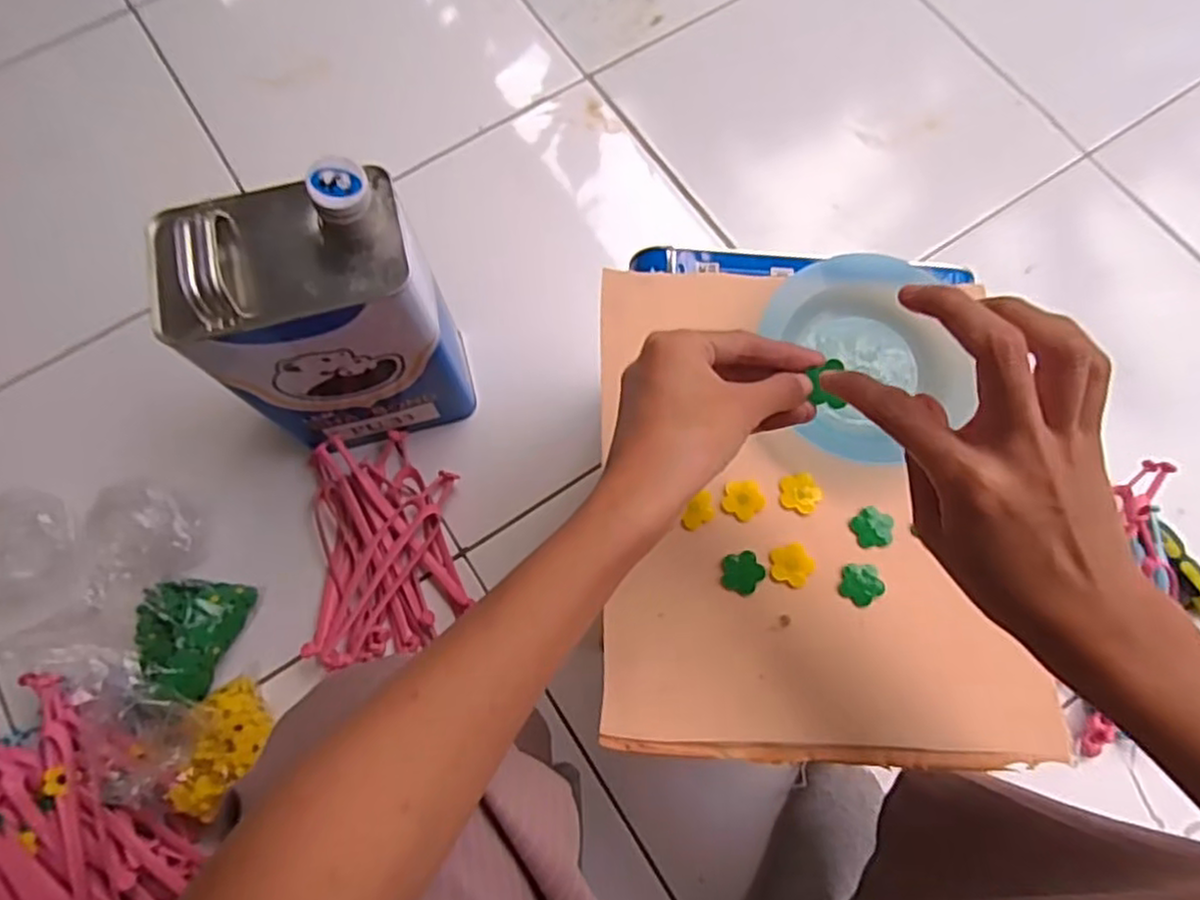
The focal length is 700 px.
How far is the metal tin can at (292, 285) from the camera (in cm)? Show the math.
Opposite edges: (155, 335), (422, 254)
Real span ~ 22.7 cm
Span in pixels = sqrt((422 - 155)**2 + (335 - 254)**2) = 279 px
Depth = focal length * real span / span in pixels = 700 * 22.7 / 279 = 57.0 cm
